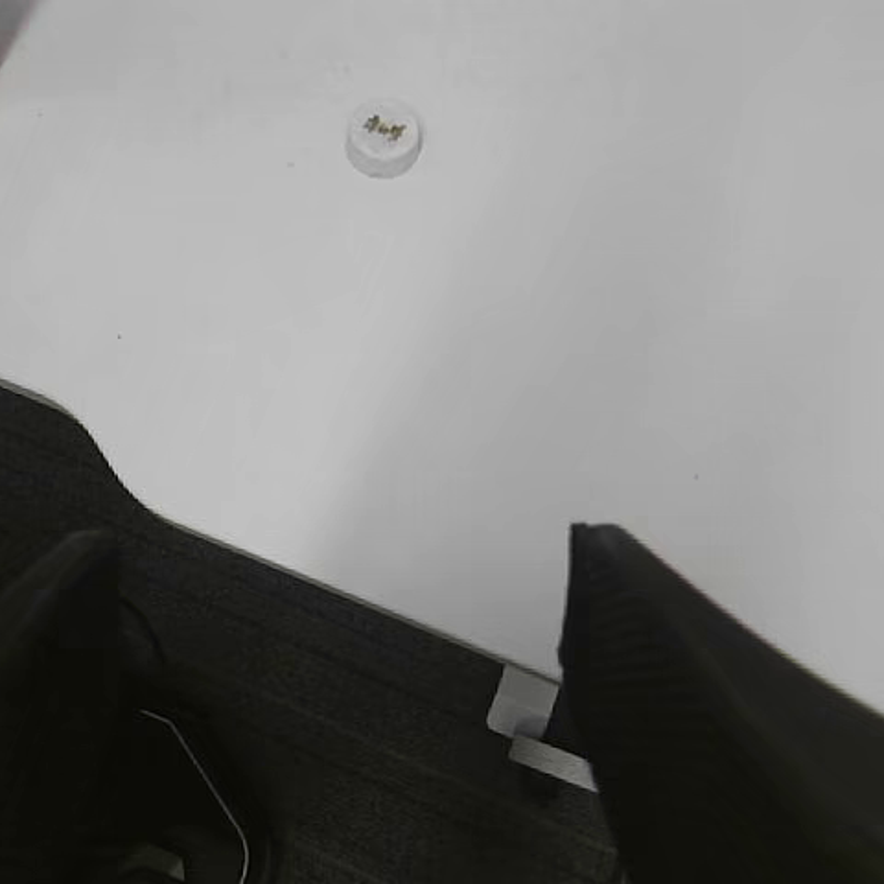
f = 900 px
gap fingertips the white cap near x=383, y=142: 10.3 in
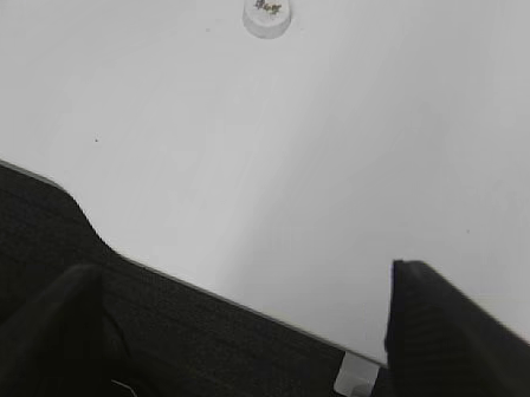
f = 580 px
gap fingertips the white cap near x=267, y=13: 10.3 in
